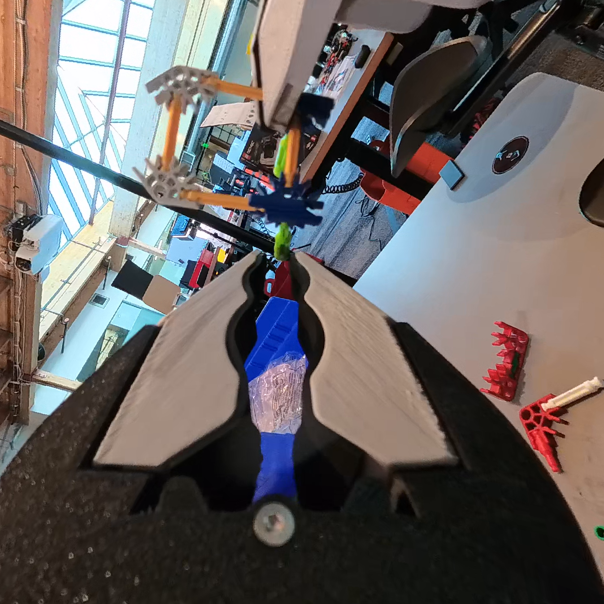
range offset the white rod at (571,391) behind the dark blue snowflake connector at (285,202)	10 centimeters.
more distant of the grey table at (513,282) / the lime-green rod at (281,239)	The grey table.
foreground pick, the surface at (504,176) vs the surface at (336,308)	The surface at (336,308).
